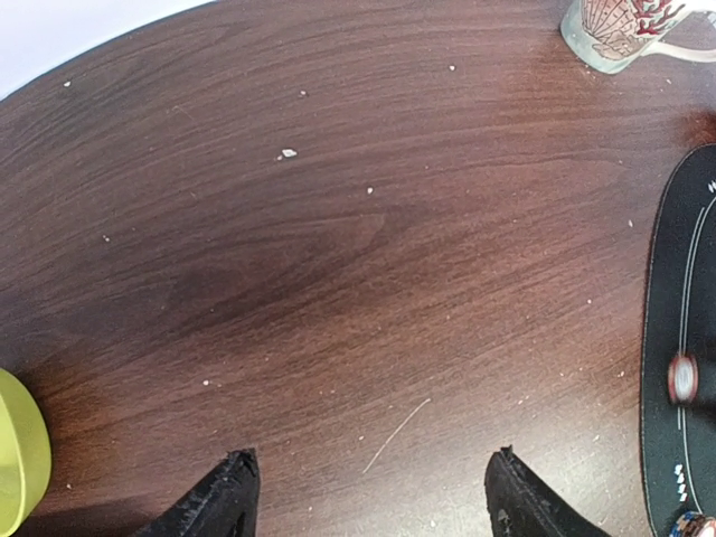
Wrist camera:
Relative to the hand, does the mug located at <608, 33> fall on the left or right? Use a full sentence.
The mug located at <608, 33> is positioned to the gripper's right.
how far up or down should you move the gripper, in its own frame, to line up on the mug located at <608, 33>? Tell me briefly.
It's 17.9cm up in the gripper's frame.
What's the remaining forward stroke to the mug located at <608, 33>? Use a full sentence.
In the pointing direction, the distance still to close between the jaws and the mug located at <608, 33> is 22.9cm.
